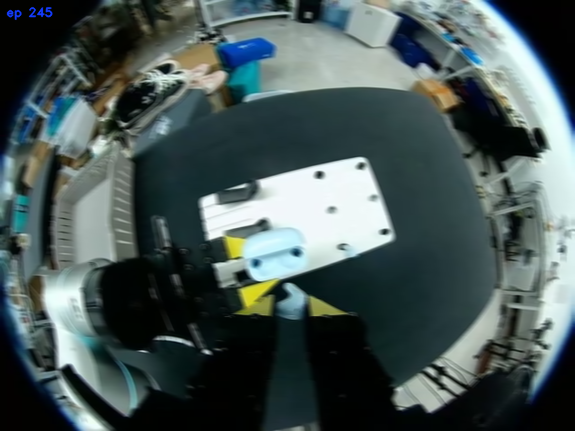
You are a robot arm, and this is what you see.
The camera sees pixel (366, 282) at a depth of 11.5 in.
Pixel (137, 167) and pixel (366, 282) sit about 20.4 in from each other.
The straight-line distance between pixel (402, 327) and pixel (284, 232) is 13.1 in.
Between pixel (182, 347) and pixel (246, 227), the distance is 10.4 in.
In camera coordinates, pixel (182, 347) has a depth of 10.1 in.
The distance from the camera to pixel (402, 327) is 11.2 in.
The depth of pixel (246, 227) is 10.3 in.
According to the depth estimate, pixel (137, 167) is 11.9 in from the camera.
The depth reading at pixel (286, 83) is 48.0 in.
